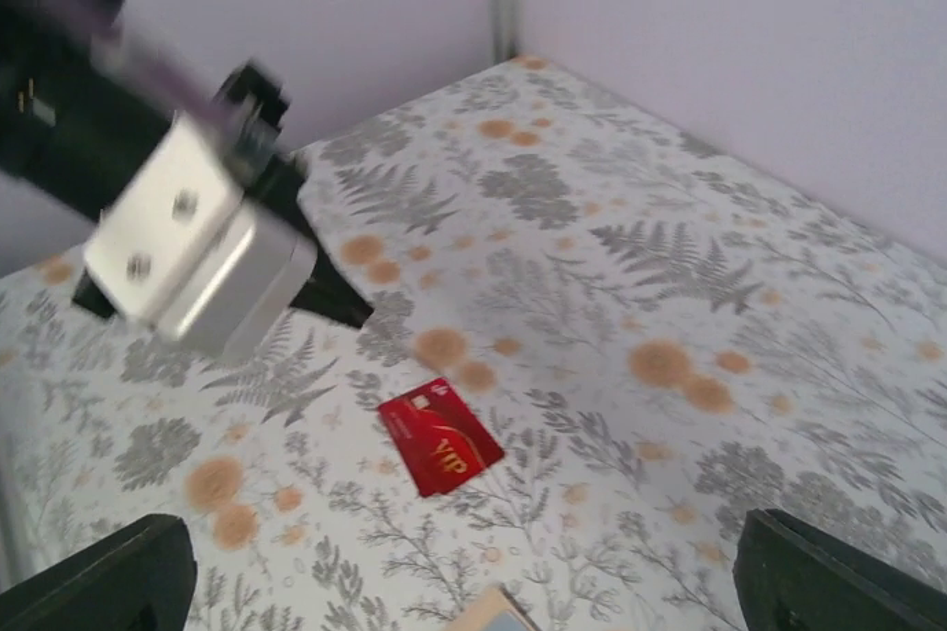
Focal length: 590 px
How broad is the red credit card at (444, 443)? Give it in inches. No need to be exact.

2

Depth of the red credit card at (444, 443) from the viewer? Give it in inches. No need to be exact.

17

